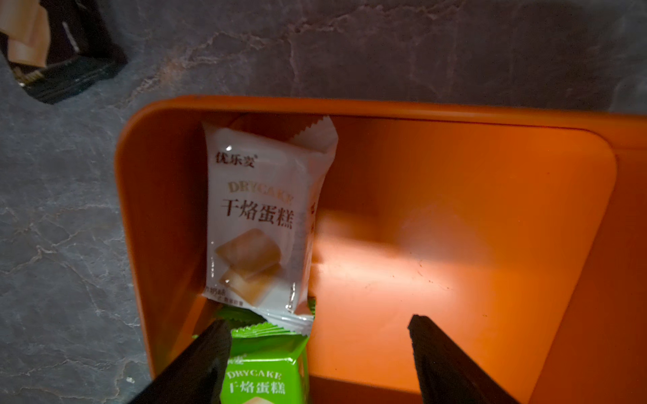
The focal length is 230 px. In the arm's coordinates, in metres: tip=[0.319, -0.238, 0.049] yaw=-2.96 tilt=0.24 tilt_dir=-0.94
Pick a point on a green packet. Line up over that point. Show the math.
Green packet: pixel (266, 373)
Going straight down, the gripper lands at: (328, 279)
Error right in the picture ≈ -0.027 m
Error up in the picture ≈ -0.033 m
Picture right, in the arm's axes = (cos(yaw), sin(yaw)) = (cos(-2.96), sin(-2.96)) = (-0.984, -0.181)
Picture up, in the arm's axes = (-sin(yaw), cos(yaw)) = (0.181, -0.984)
Move = error right × picture right + error up × picture up = -0.027 × (-0.984, -0.181) + (-0.033) × (0.181, -0.984) = (0.021, 0.037) m
New position = tip + move = (0.319, -0.238) + (0.021, 0.037) = (0.340, -0.201) m
Length of the move = √(0.021² + 0.037²) = 0.043 m
Already lined up (within 0.02 m)? 0.043 ≥ 0.02, so no
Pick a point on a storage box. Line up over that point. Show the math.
Storage box: pixel (482, 215)
Going straight down, the gripper lands at: (328, 279)
Error right in the picture ≈ 0.075 m
Error up in the picture ≈ 0.038 m
Picture right, in the arm's axes = (cos(yaw), sin(yaw)) = (cos(-2.96), sin(-2.96)) = (-0.984, -0.181)
Picture up, in the arm's axes = (-sin(yaw), cos(yaw)) = (0.181, -0.984)
Move = error right × picture right + error up × picture up = 0.075 × (-0.984, -0.181) + 0.038 × (0.181, -0.984) = (-0.067, -0.051) m
New position = tip + move = (0.319, -0.238) + (-0.067, -0.051) = (0.252, -0.289) m
Length of the move = √((-0.067)² + (-0.051)²) = 0.084 m
Already lined up (within 0.02 m)? 0.084 ≥ 0.02, so no
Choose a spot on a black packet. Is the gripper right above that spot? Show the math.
Black packet: pixel (61, 54)
Going straight down, the gripper lands at: (328, 279)
Error right in the picture ≈ -0.120 m
Error up in the picture ≈ 0.107 m
Picture right, in the arm's axes = (cos(yaw), sin(yaw)) = (cos(-2.96), sin(-2.96)) = (-0.984, -0.181)
Picture up, in the arm's axes = (-sin(yaw), cos(yaw)) = (0.181, -0.984)
Move = error right × picture right + error up × picture up = -0.120 × (-0.984, -0.181) + 0.107 × (0.181, -0.984) = (0.137, -0.084) m
New position = tip + move = (0.319, -0.238) + (0.137, -0.084) = (0.456, -0.322) m
Length of the move = √(0.137² + (-0.084)²) = 0.161 m
Lined up (within 0.02 m)? 0.161 ≥ 0.02, so no
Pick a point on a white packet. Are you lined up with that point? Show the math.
White packet: pixel (266, 174)
Going straight down, the gripper lands at: (328, 279)
Error right in the picture ≈ -0.022 m
Error up in the picture ≈ 0.060 m
Picture right, in the arm's axes = (cos(yaw), sin(yaw)) = (cos(-2.96), sin(-2.96)) = (-0.984, -0.181)
Picture up, in the arm's axes = (-sin(yaw), cos(yaw)) = (0.181, -0.984)
Move = error right × picture right + error up × picture up = -0.022 × (-0.984, -0.181) + 0.060 × (0.181, -0.984) = (0.033, -0.055) m
New position = tip + move = (0.319, -0.238) + (0.033, -0.055) = (0.352, -0.293) m
Length of the move = √(0.033² + (-0.055)²) = 0.064 m
Lined up (within 0.02 m)? 0.064 ≥ 0.02, so no
